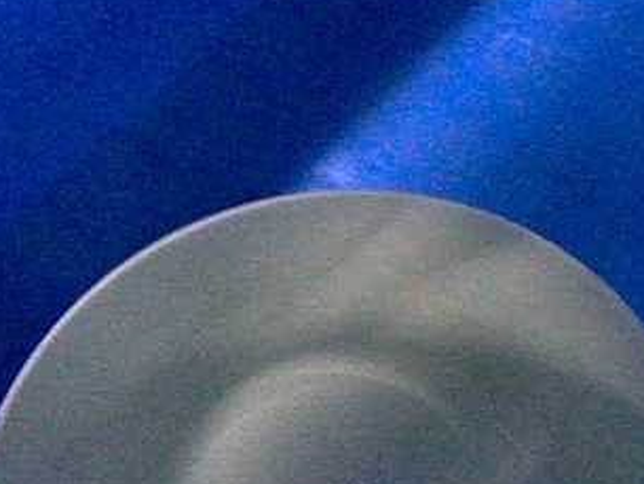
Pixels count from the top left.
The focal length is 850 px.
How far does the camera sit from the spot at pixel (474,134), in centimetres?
22.9 centimetres

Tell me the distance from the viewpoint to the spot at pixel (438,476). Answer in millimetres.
179 millimetres

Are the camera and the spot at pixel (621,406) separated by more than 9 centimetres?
yes

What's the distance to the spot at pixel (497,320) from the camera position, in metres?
0.159 metres

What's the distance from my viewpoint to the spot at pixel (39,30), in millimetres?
210 millimetres

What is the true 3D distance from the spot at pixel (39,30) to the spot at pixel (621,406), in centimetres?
15.5 centimetres

